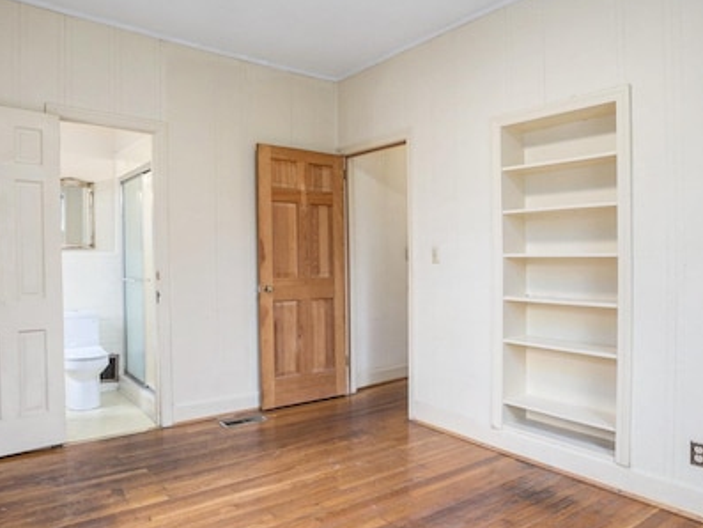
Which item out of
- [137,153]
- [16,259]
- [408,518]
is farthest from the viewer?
[137,153]

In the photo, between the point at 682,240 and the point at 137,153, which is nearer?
the point at 682,240

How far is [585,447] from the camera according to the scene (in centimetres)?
292

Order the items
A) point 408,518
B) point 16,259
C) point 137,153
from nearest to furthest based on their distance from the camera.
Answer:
point 408,518 → point 16,259 → point 137,153

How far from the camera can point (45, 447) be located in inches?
131

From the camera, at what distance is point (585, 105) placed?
2.86m

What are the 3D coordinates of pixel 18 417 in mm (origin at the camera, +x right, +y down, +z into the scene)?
(-1999, 924, 3237)

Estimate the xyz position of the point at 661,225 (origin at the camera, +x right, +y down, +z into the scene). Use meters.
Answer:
(1.50, -0.18, 2.55)

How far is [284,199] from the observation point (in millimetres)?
4323

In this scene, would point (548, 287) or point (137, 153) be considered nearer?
point (548, 287)

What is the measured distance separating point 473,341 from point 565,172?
1196 mm

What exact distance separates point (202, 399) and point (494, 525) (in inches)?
94.9

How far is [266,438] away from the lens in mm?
3562

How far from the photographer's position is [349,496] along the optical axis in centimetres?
265

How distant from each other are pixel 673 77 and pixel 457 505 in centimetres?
229

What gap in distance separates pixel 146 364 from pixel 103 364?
32 centimetres

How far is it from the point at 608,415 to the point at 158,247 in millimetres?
3101

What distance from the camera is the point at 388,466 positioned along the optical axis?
305 centimetres

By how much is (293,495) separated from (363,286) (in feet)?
7.96

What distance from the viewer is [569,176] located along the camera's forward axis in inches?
125

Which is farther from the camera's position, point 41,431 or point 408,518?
point 41,431

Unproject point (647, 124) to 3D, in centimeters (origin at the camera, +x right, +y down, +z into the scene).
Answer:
(146, -68, 261)

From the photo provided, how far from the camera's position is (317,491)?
2.72 metres
